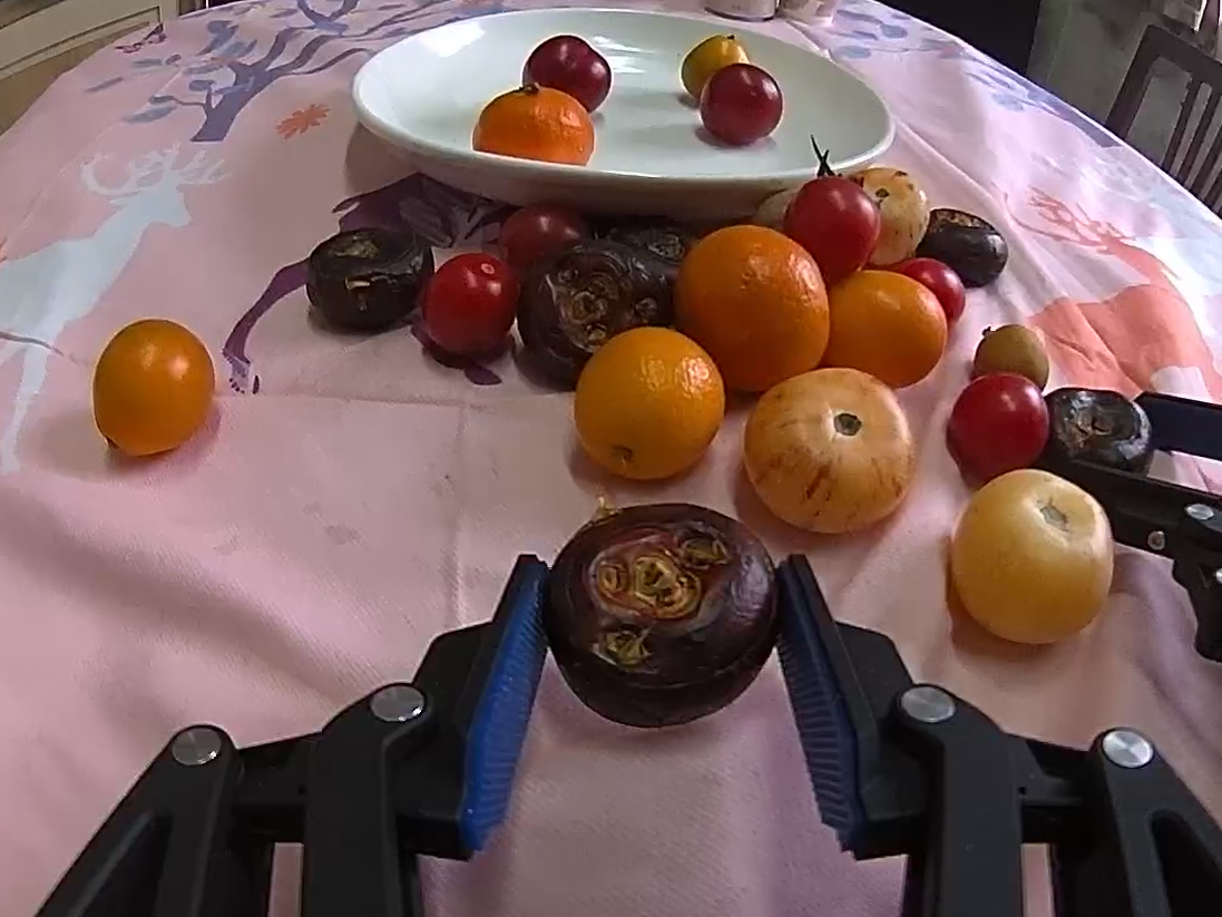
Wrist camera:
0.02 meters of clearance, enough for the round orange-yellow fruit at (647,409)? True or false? false
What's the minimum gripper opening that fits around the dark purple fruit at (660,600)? 0.036 meters
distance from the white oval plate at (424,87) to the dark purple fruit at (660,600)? 0.304 meters
